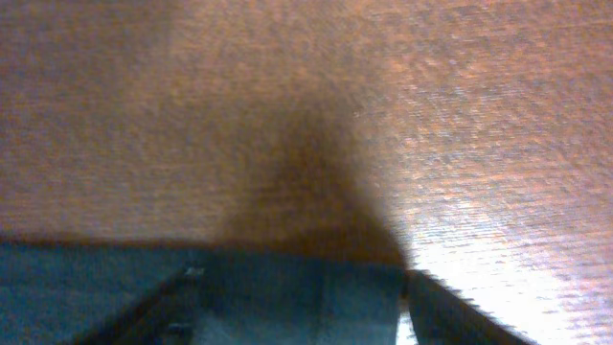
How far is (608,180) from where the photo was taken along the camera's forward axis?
0.098m

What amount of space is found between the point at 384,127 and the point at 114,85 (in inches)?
3.53

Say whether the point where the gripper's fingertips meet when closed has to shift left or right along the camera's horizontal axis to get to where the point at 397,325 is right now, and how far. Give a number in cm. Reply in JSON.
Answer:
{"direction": "right", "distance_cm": 3.0}

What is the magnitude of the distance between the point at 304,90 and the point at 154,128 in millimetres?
51

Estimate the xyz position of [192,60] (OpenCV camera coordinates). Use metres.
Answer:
(-0.036, -0.036, 0.101)

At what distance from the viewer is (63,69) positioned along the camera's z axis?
10.2 centimetres

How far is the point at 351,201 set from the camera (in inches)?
4.00

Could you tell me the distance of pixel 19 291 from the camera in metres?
0.102

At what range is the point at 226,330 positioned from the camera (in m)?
0.099

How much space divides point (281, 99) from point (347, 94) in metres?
0.021

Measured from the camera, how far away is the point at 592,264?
0.100 meters

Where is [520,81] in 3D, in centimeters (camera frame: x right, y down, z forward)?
(7.0, -2.9, 9.9)

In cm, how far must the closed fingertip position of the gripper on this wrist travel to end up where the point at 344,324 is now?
1.9

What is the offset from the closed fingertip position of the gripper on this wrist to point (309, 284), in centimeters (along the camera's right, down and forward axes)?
(0.2, 0.1, 0.3)

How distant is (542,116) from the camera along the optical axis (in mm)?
99

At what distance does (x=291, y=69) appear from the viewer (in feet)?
0.330

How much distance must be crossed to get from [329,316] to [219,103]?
77mm

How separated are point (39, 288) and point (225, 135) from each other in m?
0.080

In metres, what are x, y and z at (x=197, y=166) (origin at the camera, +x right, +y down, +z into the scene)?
(-0.035, -0.002, 0.102)

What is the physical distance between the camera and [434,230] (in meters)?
0.101

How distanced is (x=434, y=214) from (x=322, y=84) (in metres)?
0.056
